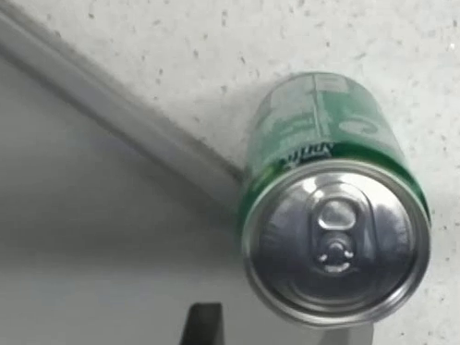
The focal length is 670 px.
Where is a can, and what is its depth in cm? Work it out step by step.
Position in the image: (332, 203)
Edge pixels: (241, 200), (425, 200)
Apparent size = 425 - 241 = 184 px
Physical size ≈ 5.1 cm
Depth = focal length · physical size / apparent size = 670 · 5.1 / 184 = 18.6 cm
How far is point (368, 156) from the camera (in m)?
0.183
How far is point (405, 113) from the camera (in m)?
0.279
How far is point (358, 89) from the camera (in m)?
0.254
